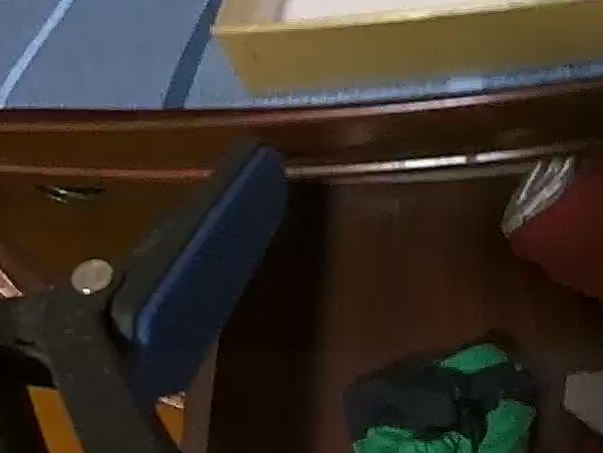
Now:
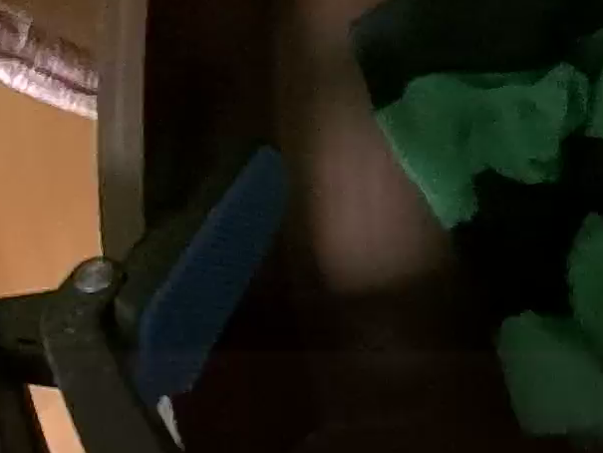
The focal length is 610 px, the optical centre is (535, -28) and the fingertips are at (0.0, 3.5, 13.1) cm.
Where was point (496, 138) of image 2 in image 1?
out of view
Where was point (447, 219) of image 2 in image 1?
out of view
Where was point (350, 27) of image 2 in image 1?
[341, 391]
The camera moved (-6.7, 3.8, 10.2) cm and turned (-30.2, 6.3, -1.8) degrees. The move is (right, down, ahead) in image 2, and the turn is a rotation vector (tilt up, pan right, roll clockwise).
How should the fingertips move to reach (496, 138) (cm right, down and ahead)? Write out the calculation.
Same point in image 1: out of view, so can't triangulate
Depth ≈ 13.6 cm
Right of the camera = (x - centre x) · depth / focal length = (496 - 535) · 13.6 / 610 = -0.9 cm
Down from the camera = (y - centre y) · depth / focal length = (138 - (-28)) · 13.6 / 610 = 3.7 cm
Offset = (right, down, depth) - fingertips = (-0.9, 3.7, 13.6) - (0.0, 3.5, 13.1) = (-0.9, 0.2, 0.5) cm
Between the fingers? yes
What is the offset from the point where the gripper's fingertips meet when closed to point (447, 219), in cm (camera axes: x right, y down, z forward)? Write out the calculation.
Same point in image 1: out of view, so can't triangulate
Depth ≈ 15.1 cm
Right of the camera ≈ -2.3 cm
Down from the camera ≈ 6.5 cm
Offset = (right, down, depth) - fingertips = (-2.3, 6.5, 15.1) - (0.0, 3.5, 13.1) = (-2.3, 3.0, 2.0) cm
Between the fingers? no
